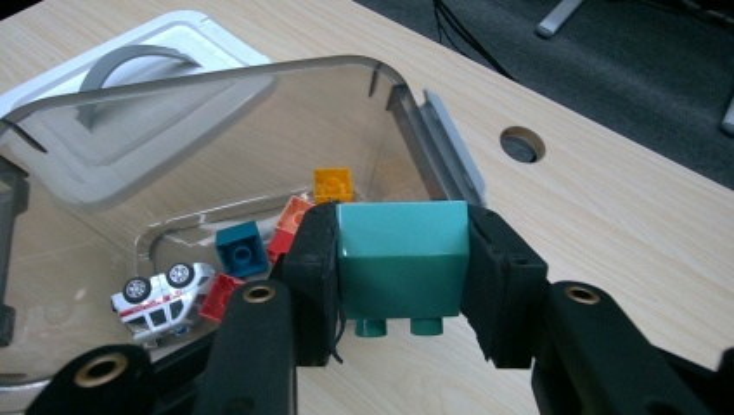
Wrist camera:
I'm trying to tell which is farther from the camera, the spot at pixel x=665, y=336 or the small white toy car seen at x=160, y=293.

the spot at pixel x=665, y=336

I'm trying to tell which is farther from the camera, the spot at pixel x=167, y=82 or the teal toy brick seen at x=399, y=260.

the spot at pixel x=167, y=82

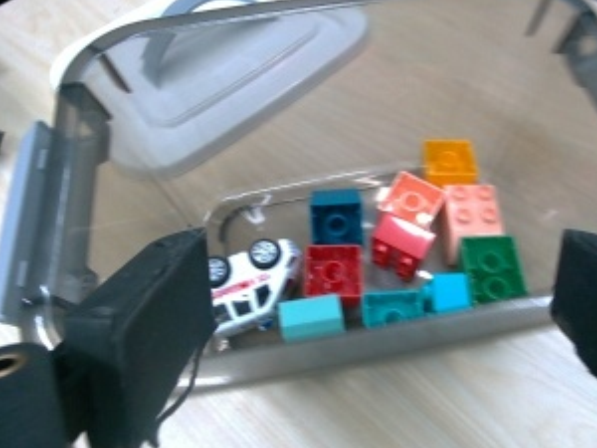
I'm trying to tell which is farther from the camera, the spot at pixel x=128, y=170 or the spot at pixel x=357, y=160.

the spot at pixel x=357, y=160

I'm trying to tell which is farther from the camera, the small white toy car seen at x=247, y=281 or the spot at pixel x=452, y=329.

the small white toy car seen at x=247, y=281

